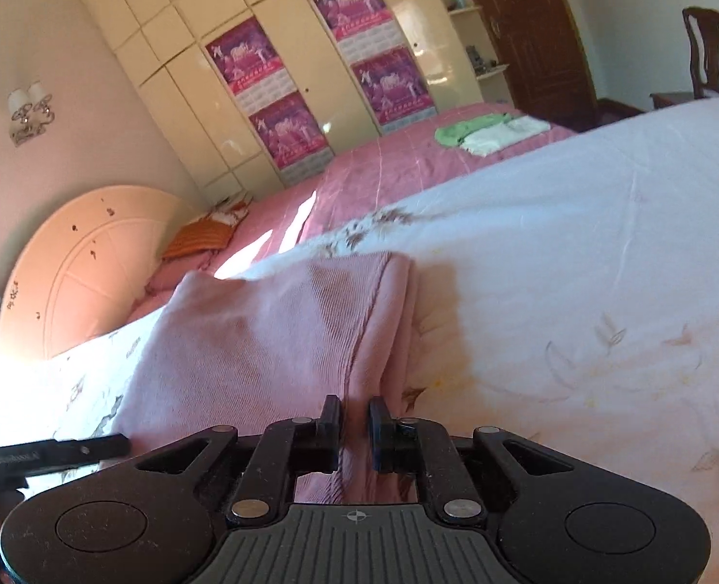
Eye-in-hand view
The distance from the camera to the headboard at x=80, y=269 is 49.2 in.
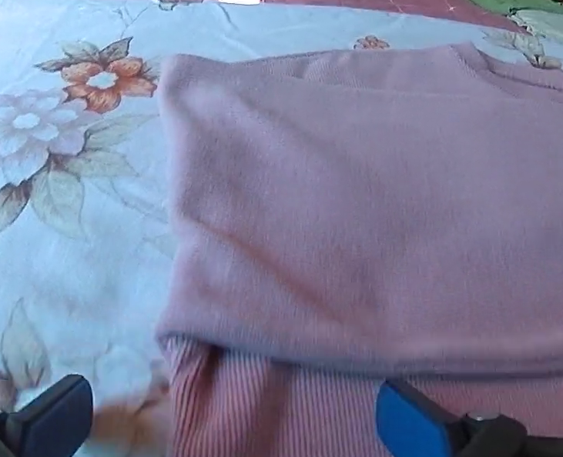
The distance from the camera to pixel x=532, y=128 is 11.2 in.
